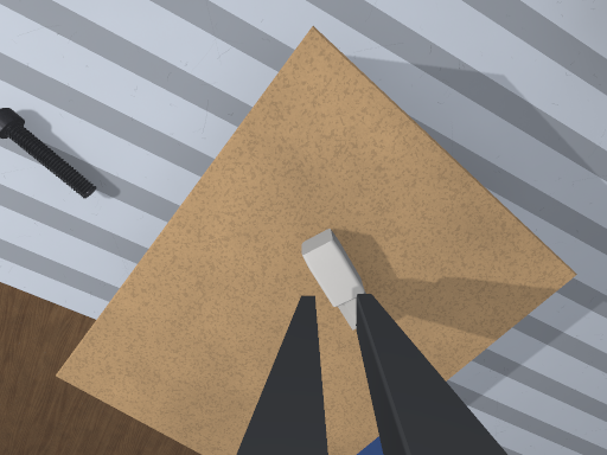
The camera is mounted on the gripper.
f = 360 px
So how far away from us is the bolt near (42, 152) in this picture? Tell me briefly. Roughly 19.8 centimetres from the viewpoint.
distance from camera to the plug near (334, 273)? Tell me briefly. 13.4 centimetres from the camera.
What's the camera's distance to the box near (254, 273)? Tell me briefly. 14.9 centimetres or so.
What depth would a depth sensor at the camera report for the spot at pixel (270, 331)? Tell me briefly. Its depth is about 15.9 centimetres.
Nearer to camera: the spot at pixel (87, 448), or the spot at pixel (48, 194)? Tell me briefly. I'd say the spot at pixel (48, 194).
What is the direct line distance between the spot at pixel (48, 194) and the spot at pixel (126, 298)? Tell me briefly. Straight line: 11.5 centimetres.
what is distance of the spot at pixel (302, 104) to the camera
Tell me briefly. 12.5 centimetres from the camera.
